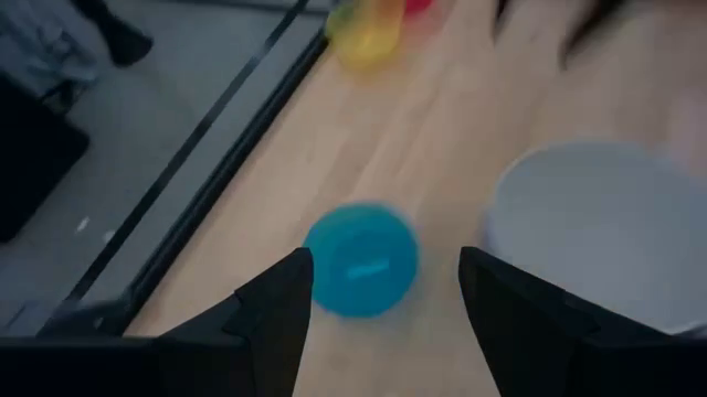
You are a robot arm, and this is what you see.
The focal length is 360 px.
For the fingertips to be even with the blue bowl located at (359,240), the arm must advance twenty-six centimetres.
